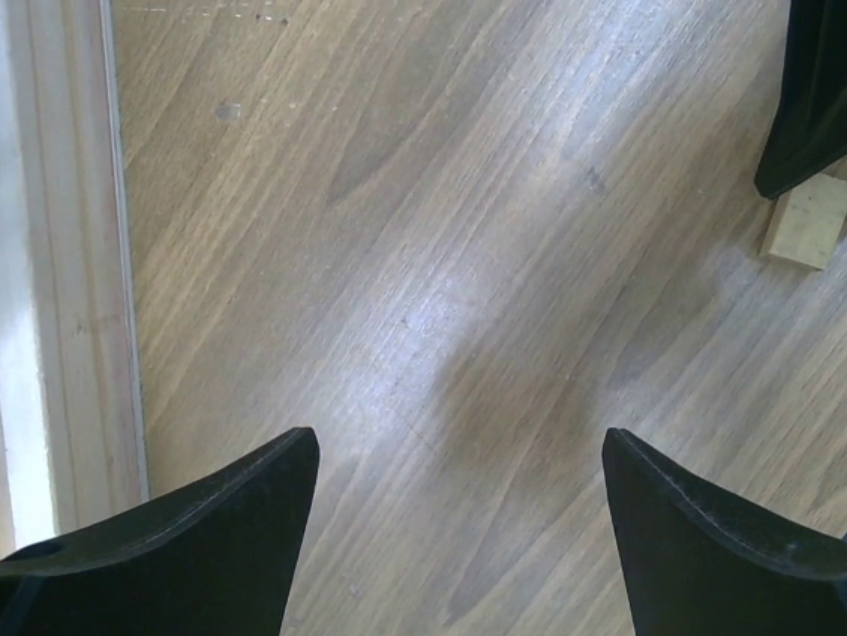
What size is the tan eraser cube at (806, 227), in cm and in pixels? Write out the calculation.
Real size ≈ 3.2 cm
Opposite edges: (794, 262), (824, 175)
Apparent size = sqrt((824 - 794)^2 + (262 - 175)^2) = 92 px
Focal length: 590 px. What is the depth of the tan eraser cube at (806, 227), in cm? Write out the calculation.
Distance from the camera = focal length * real size / apparent size = 590 * 3.2 / 92 = 20.5 cm
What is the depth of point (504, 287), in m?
0.236
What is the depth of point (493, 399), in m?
0.240
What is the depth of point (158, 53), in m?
0.239
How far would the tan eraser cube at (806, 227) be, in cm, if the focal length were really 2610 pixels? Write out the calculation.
Distance from the camera = focal length * real size / apparent size = 2610 * 3.2 / 92 = 90.8 cm
